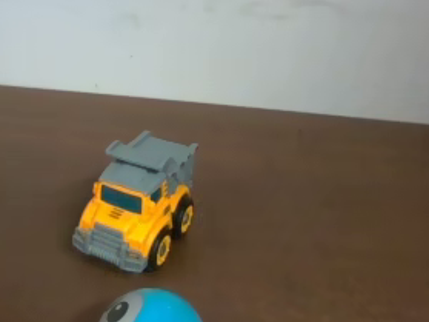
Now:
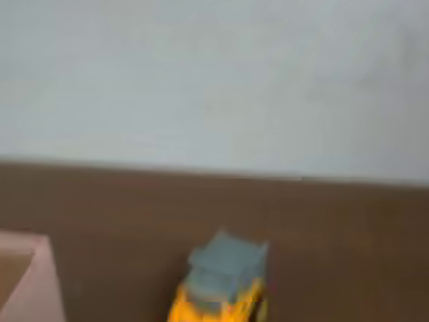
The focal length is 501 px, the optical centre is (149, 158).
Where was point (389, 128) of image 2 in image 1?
[321, 52]
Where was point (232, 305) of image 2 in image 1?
[155, 202]
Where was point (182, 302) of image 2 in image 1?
[96, 200]
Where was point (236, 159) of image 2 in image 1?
[162, 82]
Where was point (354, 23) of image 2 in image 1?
out of view
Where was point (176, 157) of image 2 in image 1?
[97, 78]
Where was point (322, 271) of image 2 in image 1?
[249, 186]
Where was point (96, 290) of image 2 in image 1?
out of view
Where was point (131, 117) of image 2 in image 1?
[49, 29]
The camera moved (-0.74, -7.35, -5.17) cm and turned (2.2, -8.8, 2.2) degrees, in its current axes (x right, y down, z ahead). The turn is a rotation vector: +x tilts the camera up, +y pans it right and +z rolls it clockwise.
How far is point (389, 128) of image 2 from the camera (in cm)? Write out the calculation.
Same point in image 1: (321, 52)
Lens distortion: small
Without the rotation = (321, 52) rotated by (-2.2, 8.8, -2.2) degrees = (407, 57)
Shift in y = 57 - 128 = -71 px
Pixels from centre = 57 - 158 = -101 px
Depth = (focal length * move down - pixels from centre * move ahead) / shift = (501 * (-7.35) - (-101) * (-5.17)) / (-71) = (-3682.35 - 522.17) / (-71) = -4204.52 / (-71) = 59.2 cm
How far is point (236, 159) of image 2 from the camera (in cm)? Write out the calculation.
Same point in image 1: (162, 82)
Lens distortion: small
Without the rotation = (162, 82) rotated by (-2.2, 8.8, -2.2) degrees = (237, 99)
Shift in y = 99 - 159 = -60 px
Pixels from centre = 99 - 158 = -59 px
Depth = (focal length * move down - pixels from centre * move ahead) / shift = (501 * (-7.35) - (-59) * (-5.17)) / (-60) = (-3682.35 - 305.03) / (-60) = -3987.38 / (-60) = 66.5 cm
